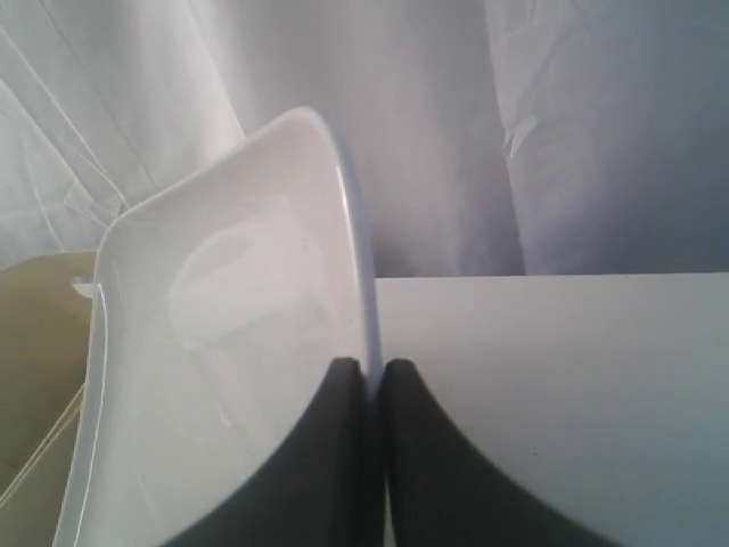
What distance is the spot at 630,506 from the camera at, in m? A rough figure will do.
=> around 0.35 m
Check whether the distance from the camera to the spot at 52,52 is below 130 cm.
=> yes
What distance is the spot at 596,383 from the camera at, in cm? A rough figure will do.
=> around 42 cm
